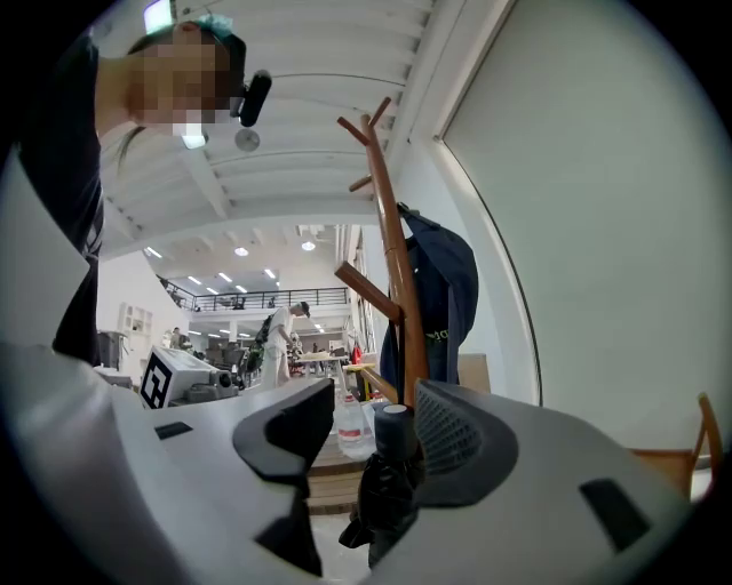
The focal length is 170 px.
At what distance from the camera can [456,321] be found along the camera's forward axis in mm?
168

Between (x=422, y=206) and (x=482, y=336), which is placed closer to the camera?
(x=482, y=336)

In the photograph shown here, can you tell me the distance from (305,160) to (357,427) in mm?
2687

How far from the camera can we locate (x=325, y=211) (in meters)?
1.98

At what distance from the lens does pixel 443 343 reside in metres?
0.23

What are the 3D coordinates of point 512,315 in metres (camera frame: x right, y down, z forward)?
(0.662, 0.104, 0.658)

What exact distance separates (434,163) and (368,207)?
1265mm

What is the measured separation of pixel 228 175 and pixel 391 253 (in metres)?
2.41

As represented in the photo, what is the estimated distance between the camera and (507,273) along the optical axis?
72.8 centimetres

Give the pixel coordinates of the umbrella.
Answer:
(391, 481)

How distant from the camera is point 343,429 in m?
1.31

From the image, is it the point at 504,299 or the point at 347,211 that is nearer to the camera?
the point at 504,299

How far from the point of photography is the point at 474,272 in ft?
0.62

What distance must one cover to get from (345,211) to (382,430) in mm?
2226

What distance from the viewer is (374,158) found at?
0.959 ft

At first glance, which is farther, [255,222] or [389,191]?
[255,222]

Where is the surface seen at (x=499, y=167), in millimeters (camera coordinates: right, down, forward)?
(718, -695, 692)

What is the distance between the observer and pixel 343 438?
1.30 m
